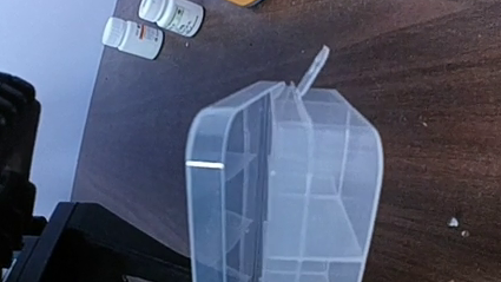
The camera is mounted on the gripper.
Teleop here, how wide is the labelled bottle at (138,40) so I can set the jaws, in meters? about 0.031 meters
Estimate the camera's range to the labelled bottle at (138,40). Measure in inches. about 15.3 inches
